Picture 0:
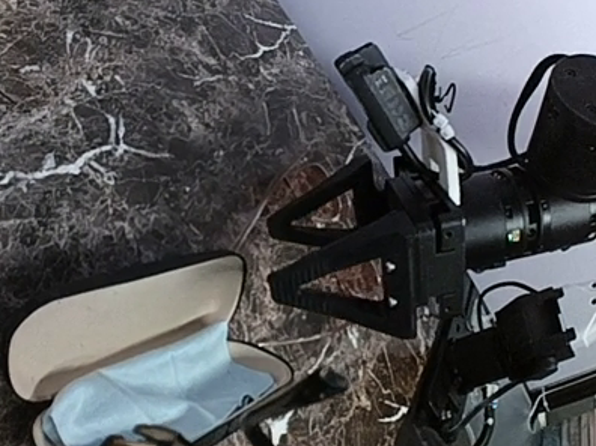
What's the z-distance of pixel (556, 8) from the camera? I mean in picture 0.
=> 0.576 m
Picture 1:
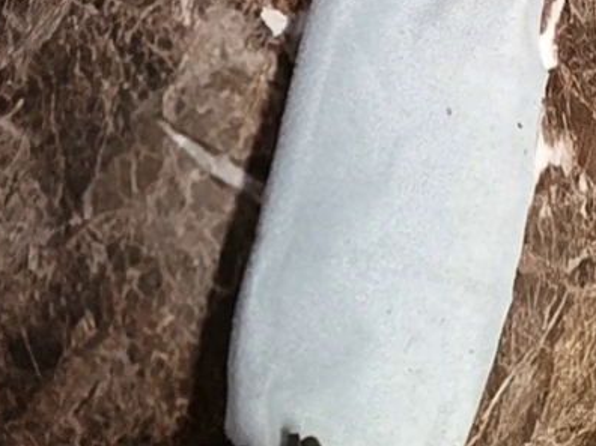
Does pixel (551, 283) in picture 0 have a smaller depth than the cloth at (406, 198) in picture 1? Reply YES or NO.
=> NO
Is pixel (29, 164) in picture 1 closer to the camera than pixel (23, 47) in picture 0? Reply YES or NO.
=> YES
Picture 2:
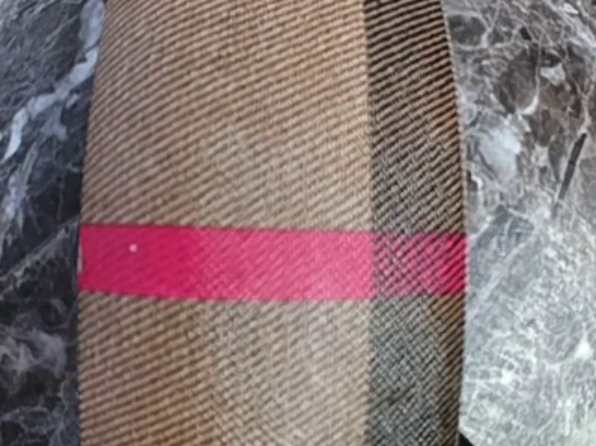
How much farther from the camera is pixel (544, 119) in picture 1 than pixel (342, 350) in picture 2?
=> 0.058 m
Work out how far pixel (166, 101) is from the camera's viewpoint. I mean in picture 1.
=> 0.090 m
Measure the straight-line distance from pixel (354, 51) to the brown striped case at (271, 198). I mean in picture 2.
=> 0.025 m
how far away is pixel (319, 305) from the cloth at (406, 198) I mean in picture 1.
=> 0.029 m
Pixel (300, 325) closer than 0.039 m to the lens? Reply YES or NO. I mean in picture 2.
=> NO
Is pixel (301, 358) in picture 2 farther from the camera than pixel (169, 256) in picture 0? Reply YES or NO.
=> NO
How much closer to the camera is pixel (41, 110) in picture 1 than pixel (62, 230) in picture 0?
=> 0.186 m
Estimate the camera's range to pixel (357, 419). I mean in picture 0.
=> 0.406 m
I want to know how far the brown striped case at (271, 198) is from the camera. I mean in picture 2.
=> 0.067 m
